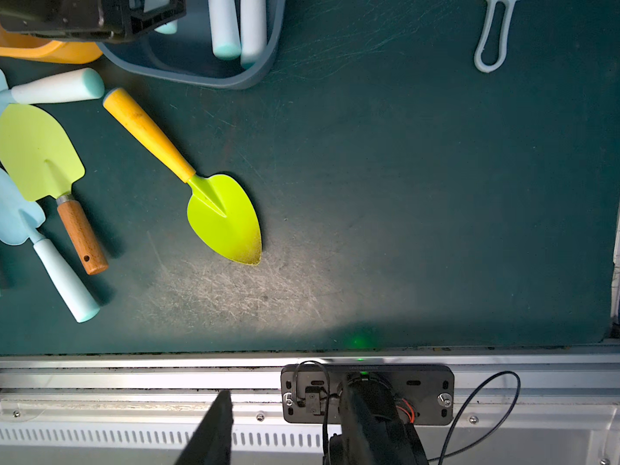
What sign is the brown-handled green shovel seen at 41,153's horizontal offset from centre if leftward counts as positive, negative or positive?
positive
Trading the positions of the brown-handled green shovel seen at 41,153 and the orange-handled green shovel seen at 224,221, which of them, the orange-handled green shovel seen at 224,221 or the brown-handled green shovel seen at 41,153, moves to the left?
the orange-handled green shovel
